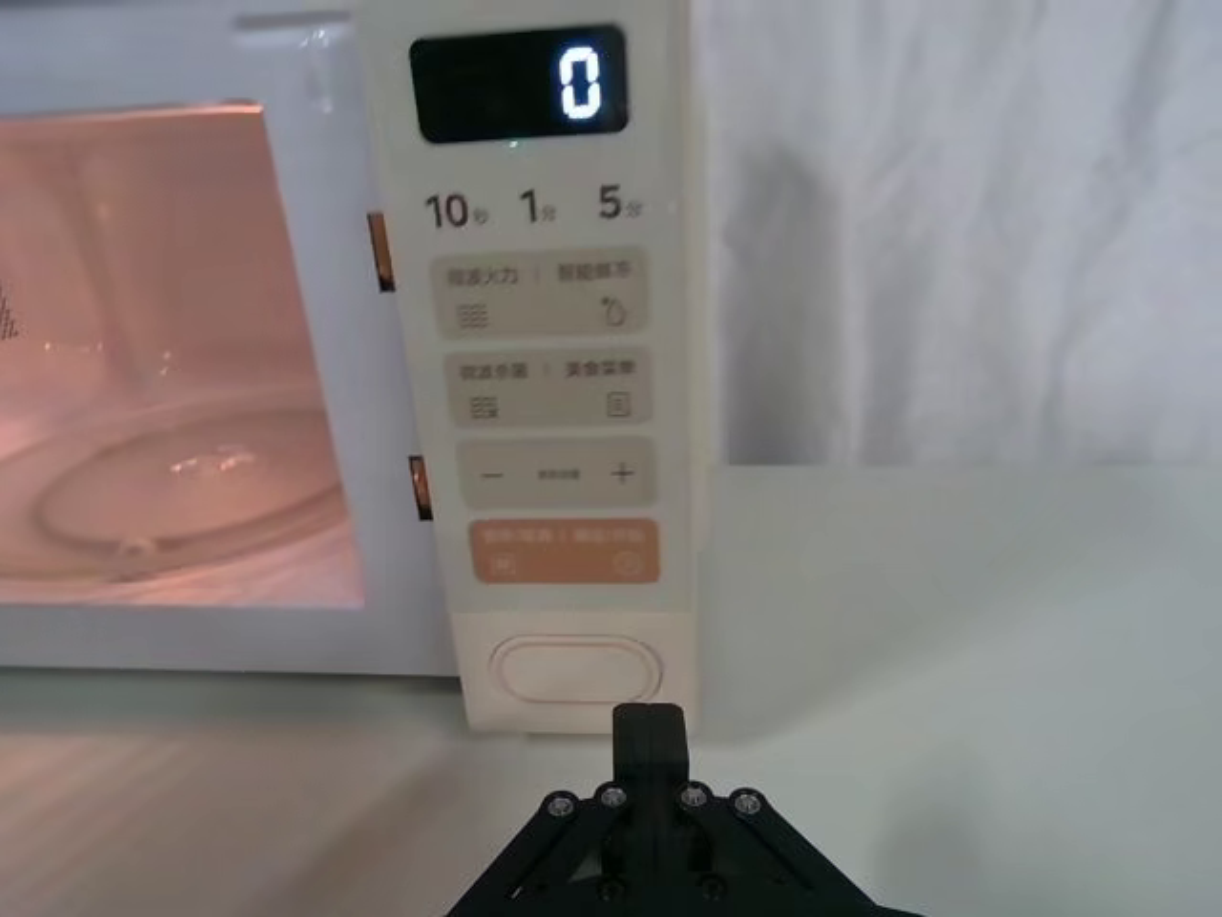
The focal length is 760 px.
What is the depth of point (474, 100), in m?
0.184
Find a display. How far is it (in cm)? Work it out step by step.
Position in the image: (558, 81)
Edge pixels: (415, 91), (626, 78)
Span in the image = √((626 - 415)² + (91 - 78)²) = 211 px
Physical span ≈ 5.2 cm
Depth = focal length × physical span / span in the image = 760 × 5.2 / 211 = 18.7 cm
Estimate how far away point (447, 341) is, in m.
0.210
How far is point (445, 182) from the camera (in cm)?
19.2
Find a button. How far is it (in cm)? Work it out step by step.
Position in the image: (541, 669)
Edge pixels: (491, 670), (661, 670)
Span in the image = 661 - 491 = 170 px
Physical span ≈ 5.8 cm
Depth = focal length × physical span / span in the image = 760 × 5.8 / 170 = 25.9 cm
